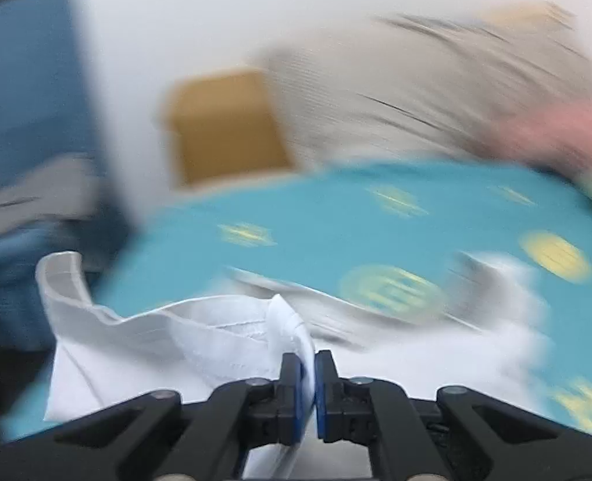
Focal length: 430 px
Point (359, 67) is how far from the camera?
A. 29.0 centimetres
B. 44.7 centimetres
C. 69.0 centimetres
C
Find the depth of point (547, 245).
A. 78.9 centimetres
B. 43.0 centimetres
B
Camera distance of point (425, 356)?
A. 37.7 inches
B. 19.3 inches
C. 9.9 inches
C
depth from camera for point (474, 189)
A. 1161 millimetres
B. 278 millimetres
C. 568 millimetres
C
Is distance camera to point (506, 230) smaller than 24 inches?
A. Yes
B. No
A
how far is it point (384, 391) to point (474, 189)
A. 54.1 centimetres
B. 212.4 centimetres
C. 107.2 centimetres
A
